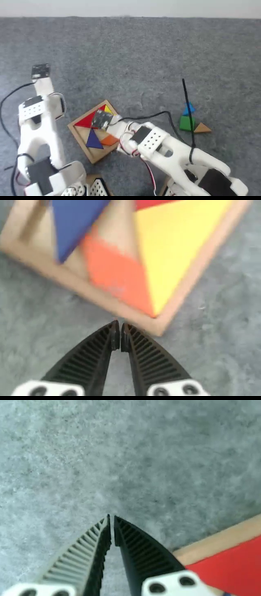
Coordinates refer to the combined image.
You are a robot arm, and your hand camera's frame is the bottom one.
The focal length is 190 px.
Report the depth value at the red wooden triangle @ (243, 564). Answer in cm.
13.9
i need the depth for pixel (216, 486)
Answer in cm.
14.3
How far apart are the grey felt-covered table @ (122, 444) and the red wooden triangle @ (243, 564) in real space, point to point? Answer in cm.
12.2
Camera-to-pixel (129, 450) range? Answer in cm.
14.2
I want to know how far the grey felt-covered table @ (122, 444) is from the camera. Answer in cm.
14.2
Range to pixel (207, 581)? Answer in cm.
14.0
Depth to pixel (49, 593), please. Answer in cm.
6.9
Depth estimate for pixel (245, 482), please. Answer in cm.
14.2
